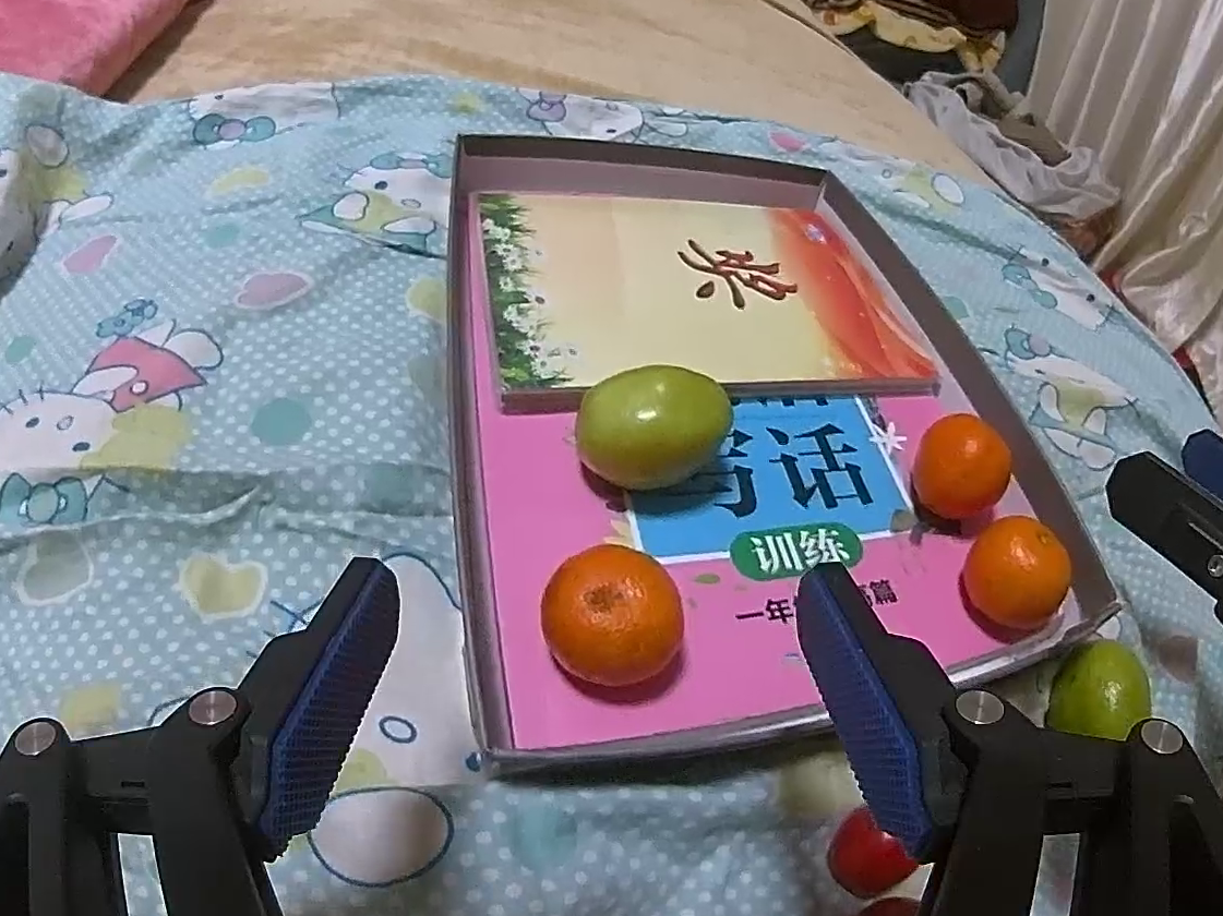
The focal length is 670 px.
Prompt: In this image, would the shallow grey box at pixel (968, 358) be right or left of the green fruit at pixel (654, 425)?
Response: Right

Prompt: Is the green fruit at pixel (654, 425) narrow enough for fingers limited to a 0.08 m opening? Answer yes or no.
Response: Yes

